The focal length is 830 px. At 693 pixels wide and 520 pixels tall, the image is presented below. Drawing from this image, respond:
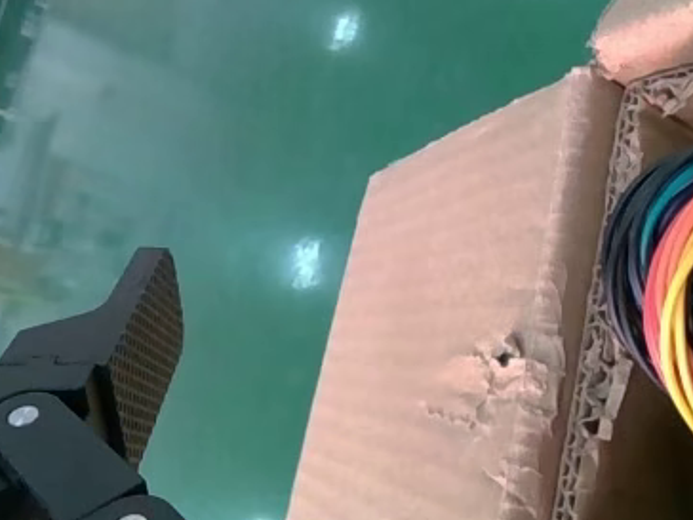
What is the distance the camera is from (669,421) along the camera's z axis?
0.563ft

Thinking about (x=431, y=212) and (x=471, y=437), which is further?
(x=431, y=212)

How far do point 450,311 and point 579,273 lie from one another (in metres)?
0.043

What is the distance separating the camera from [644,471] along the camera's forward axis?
6.68 inches

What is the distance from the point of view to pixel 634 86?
0.593 ft

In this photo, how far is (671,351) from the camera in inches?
5.60

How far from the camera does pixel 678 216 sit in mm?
141

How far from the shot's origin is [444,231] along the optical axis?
227 millimetres

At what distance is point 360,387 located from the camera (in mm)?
252

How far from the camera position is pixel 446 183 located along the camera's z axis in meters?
0.235

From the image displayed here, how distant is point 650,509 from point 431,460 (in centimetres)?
5.1

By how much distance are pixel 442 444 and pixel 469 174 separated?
73 mm

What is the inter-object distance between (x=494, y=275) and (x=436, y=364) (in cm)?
2.9

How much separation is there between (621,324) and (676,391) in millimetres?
18

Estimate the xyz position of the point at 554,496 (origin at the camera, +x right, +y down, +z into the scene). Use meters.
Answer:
(0.042, 0.048, 0.168)

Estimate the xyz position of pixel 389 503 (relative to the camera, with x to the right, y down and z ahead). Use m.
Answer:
(0.011, 0.062, 0.212)

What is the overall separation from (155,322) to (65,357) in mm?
24

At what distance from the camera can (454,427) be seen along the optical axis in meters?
0.193

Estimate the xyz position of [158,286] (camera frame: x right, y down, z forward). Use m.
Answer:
(-0.033, 0.005, 0.151)
